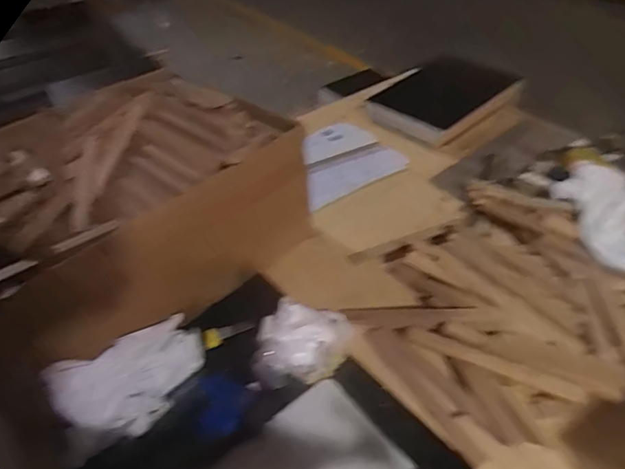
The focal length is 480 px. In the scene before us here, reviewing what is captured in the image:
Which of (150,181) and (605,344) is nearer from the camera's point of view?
(605,344)

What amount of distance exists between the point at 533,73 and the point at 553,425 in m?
1.469

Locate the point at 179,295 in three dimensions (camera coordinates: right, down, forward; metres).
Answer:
(-0.209, 0.096, 0.765)

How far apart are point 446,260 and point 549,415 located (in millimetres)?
252

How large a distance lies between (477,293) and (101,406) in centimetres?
52.7

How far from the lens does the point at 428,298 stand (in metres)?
0.741

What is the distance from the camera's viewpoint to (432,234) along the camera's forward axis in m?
0.886

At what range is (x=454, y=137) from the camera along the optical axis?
42.54 inches

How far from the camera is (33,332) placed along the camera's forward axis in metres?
0.559

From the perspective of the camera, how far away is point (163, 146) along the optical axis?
0.779 meters

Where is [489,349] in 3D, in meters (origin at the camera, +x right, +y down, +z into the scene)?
(0.242, 0.158, 0.648)

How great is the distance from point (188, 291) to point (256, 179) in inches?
8.50

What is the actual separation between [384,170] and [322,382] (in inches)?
21.23

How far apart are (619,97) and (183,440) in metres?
1.861

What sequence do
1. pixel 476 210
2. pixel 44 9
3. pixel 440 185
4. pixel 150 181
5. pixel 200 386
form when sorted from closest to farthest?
pixel 200 386, pixel 150 181, pixel 476 210, pixel 440 185, pixel 44 9

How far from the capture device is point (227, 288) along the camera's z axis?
0.794 meters

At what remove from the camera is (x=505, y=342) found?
2.116ft

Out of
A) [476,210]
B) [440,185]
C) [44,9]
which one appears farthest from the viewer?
[44,9]

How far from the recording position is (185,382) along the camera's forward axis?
65.7cm

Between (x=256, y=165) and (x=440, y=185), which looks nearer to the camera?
(x=256, y=165)

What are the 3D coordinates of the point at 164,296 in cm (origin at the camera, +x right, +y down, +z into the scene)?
(-22.9, 9.7, 75.4)

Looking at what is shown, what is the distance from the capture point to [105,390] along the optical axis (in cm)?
61.0
